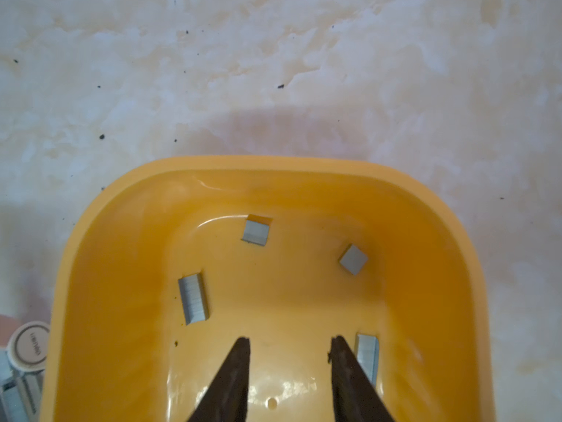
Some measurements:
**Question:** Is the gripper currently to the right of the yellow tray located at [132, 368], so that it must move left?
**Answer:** Yes.

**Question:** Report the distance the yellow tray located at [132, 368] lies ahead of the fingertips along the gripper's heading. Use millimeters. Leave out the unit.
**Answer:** 21

